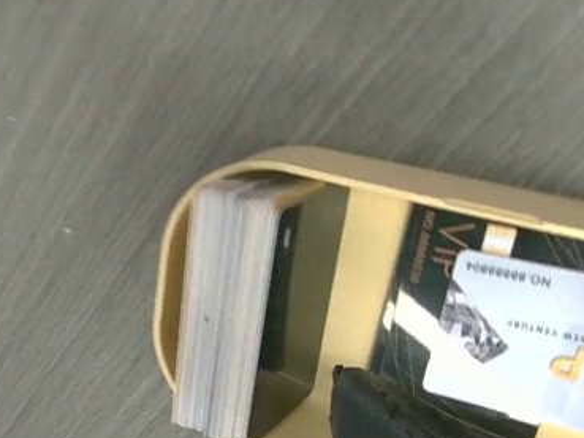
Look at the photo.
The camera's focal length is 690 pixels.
**Question:** Estimate depth: the surface at (255, 377). [cm]
**Answer:** Approximately 22 centimeters.

**Question:** What's farther from the viewpoint: the surface at (306, 318) or the surface at (157, 386)?
**Answer:** The surface at (157, 386).

**Question:** How far is the surface at (8, 282) from where the picture was taken (cm)?
**Answer:** Approximately 31 centimeters.

**Question:** Give an estimate of the distance between the surface at (461, 187) and the surface at (255, 377). [cm]
**Answer:** Approximately 8 centimeters.

**Question:** In this picture, how far from the camera is the surface at (94, 282) (cm)?
**Answer:** Approximately 29 centimeters.

**Question:** Next, the distance between the surface at (157, 386) and the surface at (342, 169). [cm]
**Answer:** Approximately 14 centimeters.

